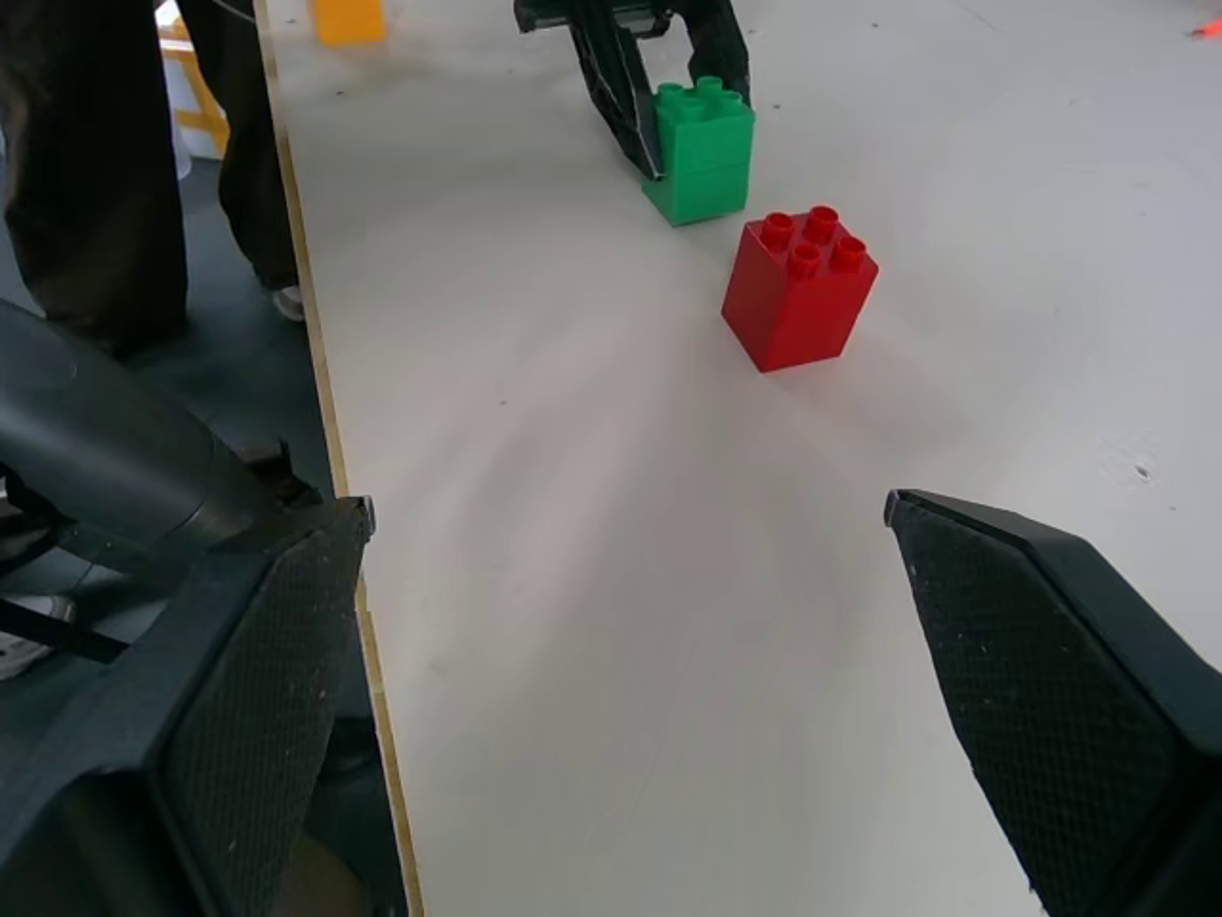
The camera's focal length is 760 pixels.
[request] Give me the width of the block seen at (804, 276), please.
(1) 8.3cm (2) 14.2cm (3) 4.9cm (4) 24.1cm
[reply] (3) 4.9cm
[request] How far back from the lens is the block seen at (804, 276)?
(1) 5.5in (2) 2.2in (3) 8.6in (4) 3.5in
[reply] (3) 8.6in
